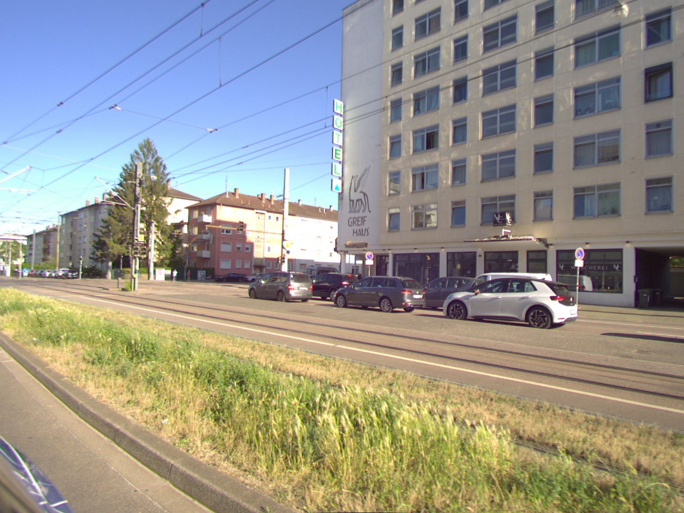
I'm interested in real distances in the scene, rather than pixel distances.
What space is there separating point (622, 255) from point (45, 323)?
24.8 m

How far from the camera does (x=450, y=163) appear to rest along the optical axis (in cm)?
2940

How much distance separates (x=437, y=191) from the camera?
1182 inches

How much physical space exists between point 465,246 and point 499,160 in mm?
5910

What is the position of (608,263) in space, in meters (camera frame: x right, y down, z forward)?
(14.53, 0.38, 22.59)

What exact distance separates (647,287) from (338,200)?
2399cm

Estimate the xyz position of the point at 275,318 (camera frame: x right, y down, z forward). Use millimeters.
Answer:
(-1917, 1749, 12566)

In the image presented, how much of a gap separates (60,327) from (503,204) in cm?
2547

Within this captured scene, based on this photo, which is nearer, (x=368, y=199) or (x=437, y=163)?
(x=437, y=163)

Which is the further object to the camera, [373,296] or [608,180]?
[608,180]

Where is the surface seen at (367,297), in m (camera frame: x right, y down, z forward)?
(1.08, 1.69, 18.13)

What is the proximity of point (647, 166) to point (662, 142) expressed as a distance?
4.74 ft

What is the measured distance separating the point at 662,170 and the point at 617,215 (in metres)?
2.85

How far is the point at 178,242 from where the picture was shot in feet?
211

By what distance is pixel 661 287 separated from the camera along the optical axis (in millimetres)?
21846

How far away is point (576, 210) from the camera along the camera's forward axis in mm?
23412

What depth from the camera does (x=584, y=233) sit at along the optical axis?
76.4 feet

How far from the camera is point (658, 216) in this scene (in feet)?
67.5

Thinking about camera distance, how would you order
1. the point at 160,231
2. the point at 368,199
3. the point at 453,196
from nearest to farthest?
the point at 453,196
the point at 368,199
the point at 160,231

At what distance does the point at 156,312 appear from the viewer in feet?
45.1

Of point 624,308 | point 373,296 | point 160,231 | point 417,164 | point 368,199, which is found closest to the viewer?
point 373,296

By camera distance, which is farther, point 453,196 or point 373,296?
point 453,196

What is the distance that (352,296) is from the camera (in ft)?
61.3
